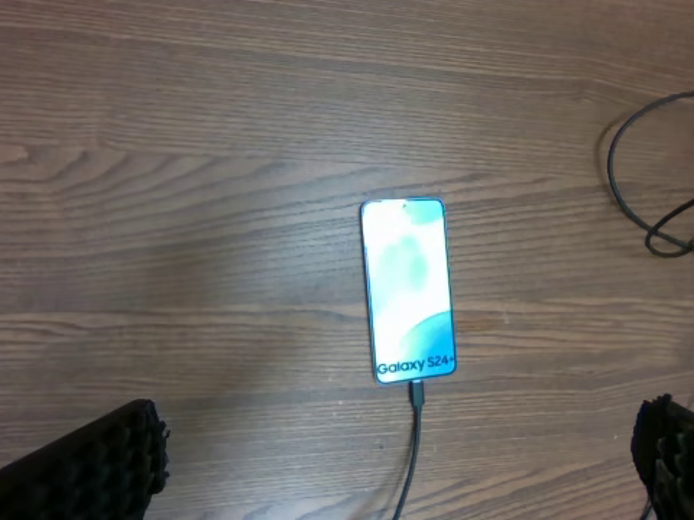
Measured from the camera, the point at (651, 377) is 46 centimeters away.
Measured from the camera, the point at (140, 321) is 38 centimeters away.
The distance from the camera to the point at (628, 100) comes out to 46 centimeters.
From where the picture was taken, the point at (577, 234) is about 45 centimeters away.
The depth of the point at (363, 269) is 41 centimeters.
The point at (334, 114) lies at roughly 41 centimeters from the camera.
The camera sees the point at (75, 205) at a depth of 37 centimeters.
